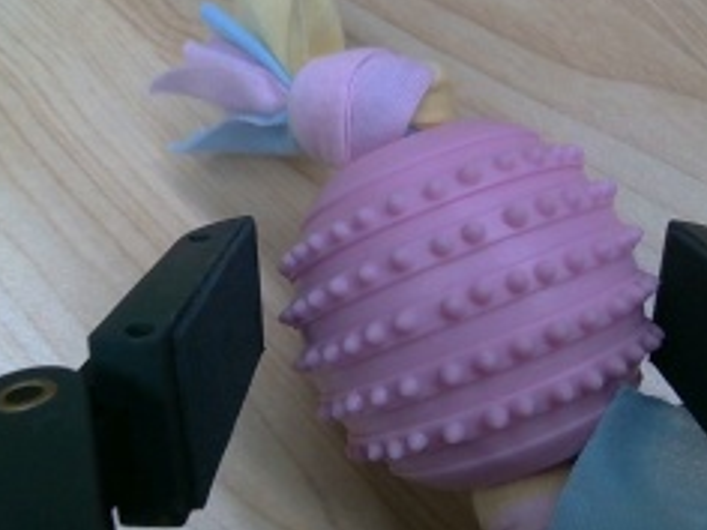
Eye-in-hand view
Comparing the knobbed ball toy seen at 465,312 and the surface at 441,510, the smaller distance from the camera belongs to the knobbed ball toy seen at 465,312.
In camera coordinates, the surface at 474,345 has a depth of 72 mm.
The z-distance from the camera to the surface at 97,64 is 145 mm.
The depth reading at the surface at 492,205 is 76 mm.
